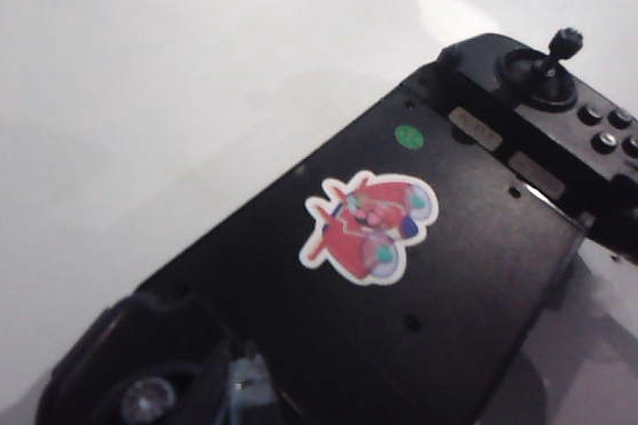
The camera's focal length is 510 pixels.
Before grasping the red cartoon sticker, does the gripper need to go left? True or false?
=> False
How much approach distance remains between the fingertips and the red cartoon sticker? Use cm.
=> ~6.2 cm
